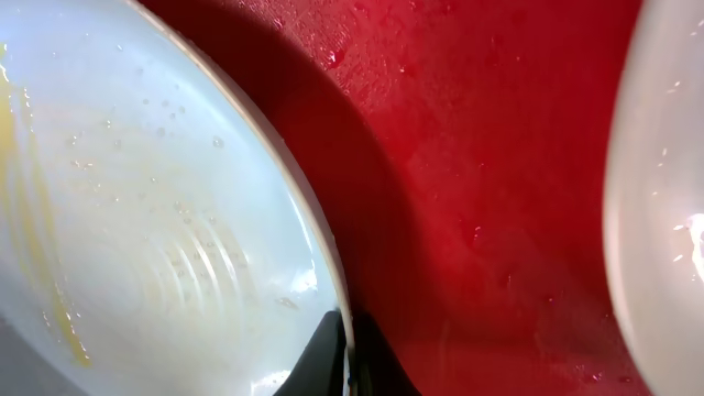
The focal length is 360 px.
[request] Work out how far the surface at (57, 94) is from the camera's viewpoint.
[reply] Looks like 98 mm.
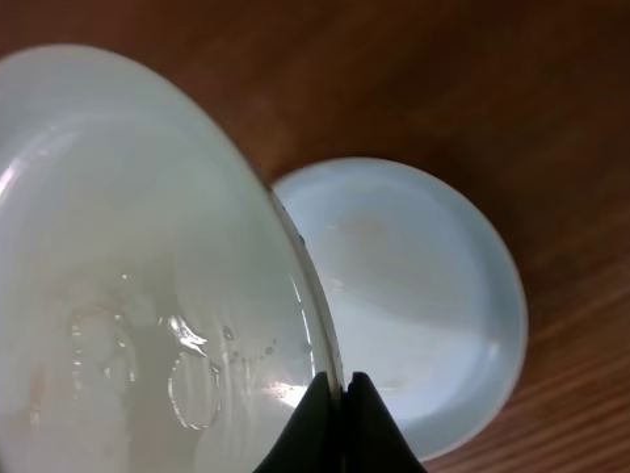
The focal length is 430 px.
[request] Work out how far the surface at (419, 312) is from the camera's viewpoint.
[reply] Looks like 252 mm.
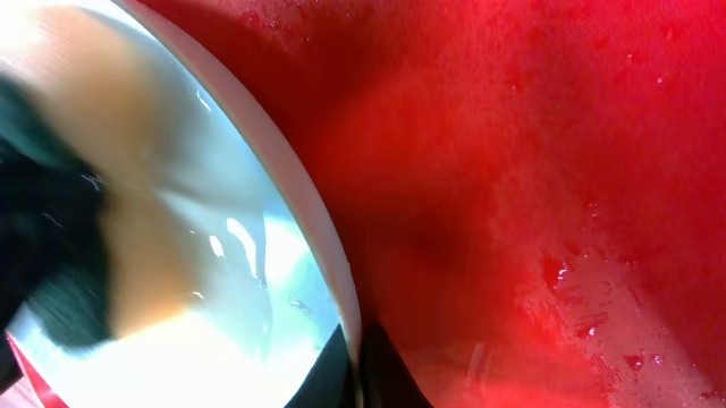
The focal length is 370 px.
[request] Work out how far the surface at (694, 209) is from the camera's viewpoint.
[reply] Looks like 60 mm.
